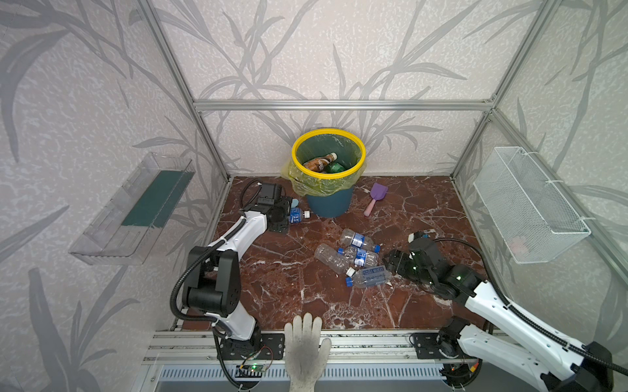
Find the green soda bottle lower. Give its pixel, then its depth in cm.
(331, 168), 102.4 cm
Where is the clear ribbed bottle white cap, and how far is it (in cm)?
(339, 262), 87.7 cm
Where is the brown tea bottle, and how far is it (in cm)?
(315, 165), 97.8 cm
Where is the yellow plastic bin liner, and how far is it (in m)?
(308, 187), 0.881 m
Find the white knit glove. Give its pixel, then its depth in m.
(305, 353), 0.736 m
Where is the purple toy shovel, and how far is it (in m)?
(378, 191), 1.167 m
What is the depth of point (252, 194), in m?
1.166
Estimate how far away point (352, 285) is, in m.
0.854
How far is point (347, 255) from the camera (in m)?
0.928
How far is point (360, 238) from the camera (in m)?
0.941
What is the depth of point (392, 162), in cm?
123.7
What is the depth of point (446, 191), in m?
1.183
